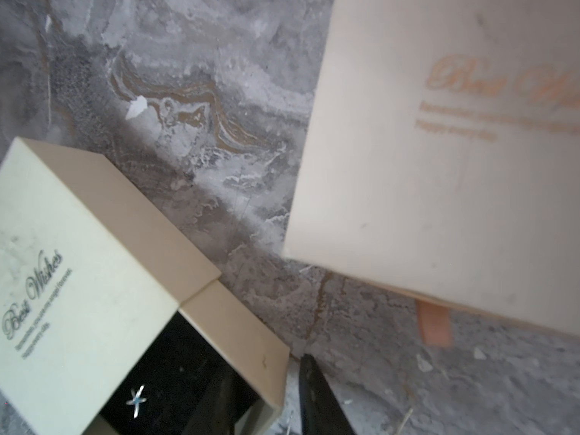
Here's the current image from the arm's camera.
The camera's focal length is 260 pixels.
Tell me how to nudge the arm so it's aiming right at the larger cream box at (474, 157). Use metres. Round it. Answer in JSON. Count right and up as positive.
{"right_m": 0.05, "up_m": 0.07}

